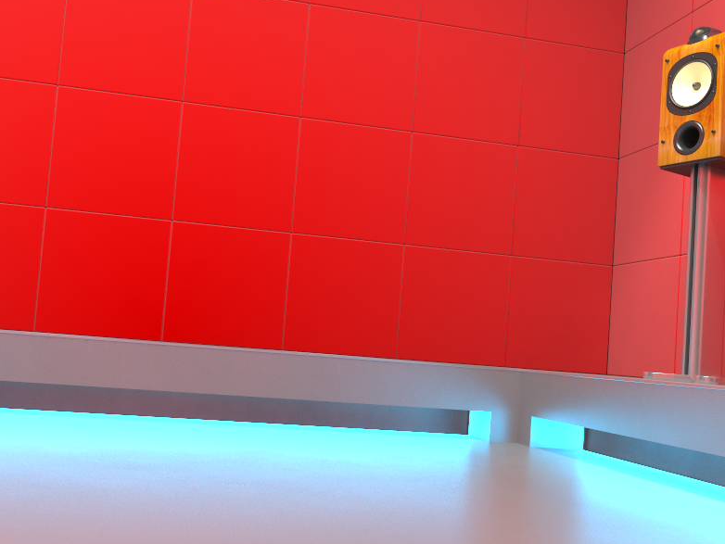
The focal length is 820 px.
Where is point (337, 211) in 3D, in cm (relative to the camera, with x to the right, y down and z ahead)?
(-11, -26, 354)

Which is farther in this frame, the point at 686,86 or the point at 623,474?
the point at 686,86

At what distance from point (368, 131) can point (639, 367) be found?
1539 millimetres

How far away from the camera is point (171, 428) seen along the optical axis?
7.85 feet

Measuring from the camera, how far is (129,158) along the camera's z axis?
3345 millimetres

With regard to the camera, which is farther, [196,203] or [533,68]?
[533,68]

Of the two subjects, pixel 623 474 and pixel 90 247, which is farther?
pixel 90 247

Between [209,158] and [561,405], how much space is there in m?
1.77

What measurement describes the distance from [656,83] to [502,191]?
2.60ft

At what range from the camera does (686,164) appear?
247cm

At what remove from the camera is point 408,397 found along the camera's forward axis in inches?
107

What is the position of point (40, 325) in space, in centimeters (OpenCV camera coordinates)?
(-128, 21, 321)

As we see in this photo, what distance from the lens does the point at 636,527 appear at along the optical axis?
1.43m

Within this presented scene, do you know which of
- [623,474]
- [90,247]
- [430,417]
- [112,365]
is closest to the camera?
[623,474]

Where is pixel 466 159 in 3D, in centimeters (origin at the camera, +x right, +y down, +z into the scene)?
(46, -50, 370)

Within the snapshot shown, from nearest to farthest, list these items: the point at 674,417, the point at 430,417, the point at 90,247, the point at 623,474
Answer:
the point at 674,417 < the point at 623,474 < the point at 430,417 < the point at 90,247

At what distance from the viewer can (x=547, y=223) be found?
149 inches

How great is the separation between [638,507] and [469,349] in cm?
199

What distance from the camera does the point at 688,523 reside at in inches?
59.7

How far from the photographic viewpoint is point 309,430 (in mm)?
2666

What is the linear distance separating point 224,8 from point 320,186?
849 millimetres

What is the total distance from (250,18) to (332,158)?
680 mm

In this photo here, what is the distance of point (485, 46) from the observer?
3.77 m
